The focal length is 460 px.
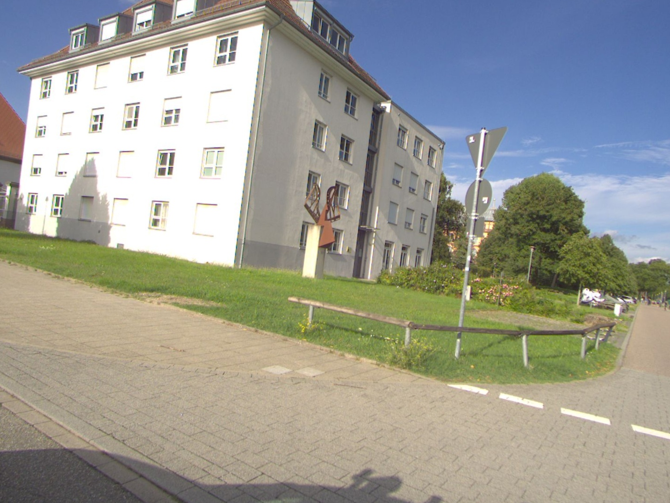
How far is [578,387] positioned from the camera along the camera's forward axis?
7.07 m

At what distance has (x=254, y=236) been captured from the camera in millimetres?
22098

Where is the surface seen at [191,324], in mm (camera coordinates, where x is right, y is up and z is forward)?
(-2531, -1239, 8069)

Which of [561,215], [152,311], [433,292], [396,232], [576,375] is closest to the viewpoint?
[576,375]

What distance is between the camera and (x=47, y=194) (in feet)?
104

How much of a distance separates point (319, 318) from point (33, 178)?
3226cm

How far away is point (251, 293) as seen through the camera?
12.7 meters

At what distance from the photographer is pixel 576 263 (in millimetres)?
36151

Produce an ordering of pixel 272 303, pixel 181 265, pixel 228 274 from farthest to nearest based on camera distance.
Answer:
pixel 181 265
pixel 228 274
pixel 272 303

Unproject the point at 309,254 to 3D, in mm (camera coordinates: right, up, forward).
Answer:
(-1175, -153, 21278)

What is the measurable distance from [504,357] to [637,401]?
218cm

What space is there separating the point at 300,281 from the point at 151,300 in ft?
31.1

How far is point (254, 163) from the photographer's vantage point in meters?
21.5

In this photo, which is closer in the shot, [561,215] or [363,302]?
[363,302]

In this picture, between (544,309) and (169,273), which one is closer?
(169,273)

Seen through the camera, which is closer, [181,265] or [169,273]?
[169,273]

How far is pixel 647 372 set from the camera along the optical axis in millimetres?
9634

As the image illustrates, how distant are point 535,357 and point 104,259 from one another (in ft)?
51.0

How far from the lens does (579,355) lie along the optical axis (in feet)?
31.6

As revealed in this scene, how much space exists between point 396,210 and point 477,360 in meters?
27.4

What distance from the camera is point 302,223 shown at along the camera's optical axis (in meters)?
25.1

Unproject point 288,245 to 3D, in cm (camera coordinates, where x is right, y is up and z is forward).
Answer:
(-248, 31, 2427)

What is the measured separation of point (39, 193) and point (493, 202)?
113 feet
